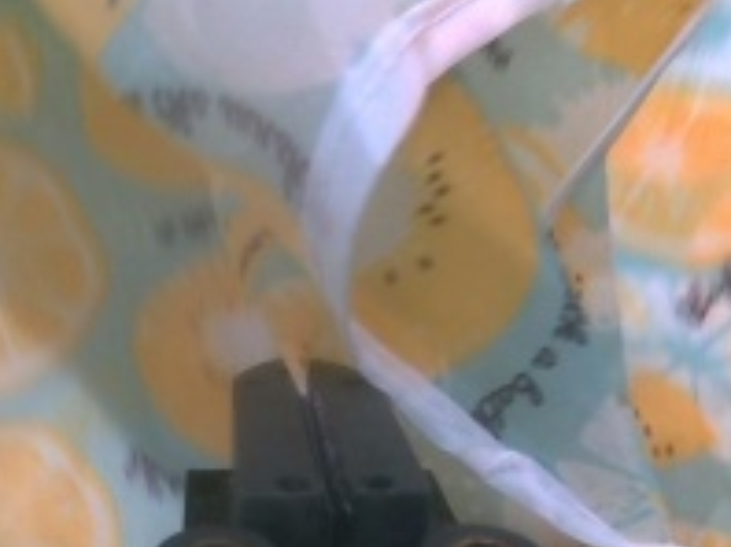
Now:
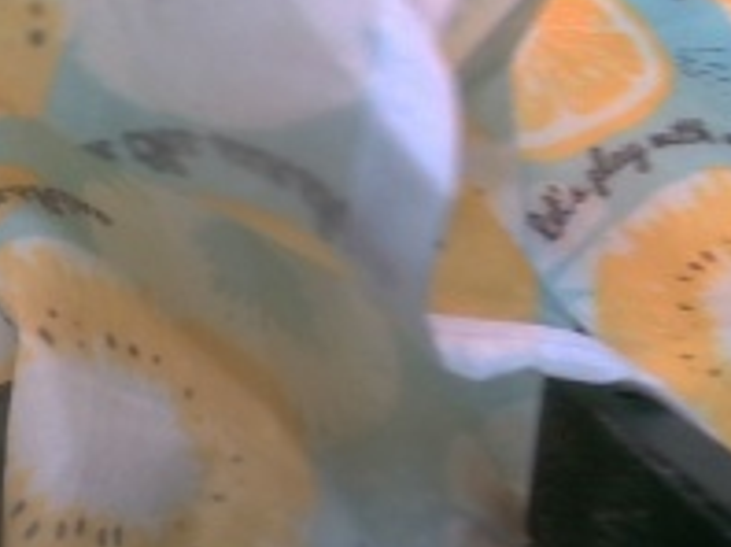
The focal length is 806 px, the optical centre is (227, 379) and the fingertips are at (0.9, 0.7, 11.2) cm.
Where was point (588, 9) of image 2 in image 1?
[729, 131]
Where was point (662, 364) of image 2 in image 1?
out of view
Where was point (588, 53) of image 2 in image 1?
[727, 174]
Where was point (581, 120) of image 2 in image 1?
[717, 238]
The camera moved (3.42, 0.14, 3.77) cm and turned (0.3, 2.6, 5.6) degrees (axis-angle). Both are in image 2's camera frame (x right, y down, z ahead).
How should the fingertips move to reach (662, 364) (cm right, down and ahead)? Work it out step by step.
In image 1: out of view, so can't triangulate
Depth by eye ≈ 11.7 cm
Right of the camera = (x - centre x) * depth / focal length = (662 - 227) * 11.7 / 806 = 6.3 cm
Down from the camera = (y - centre y) * depth / focal length = (364 - 379) * 11.7 / 806 = -0.2 cm
Offset = (right, down, depth) - fingertips = (6.3, -0.2, 11.7) - (0.9, 0.7, 11.2) = (5.4, -0.9, 0.5) cm
Between the fingers? no
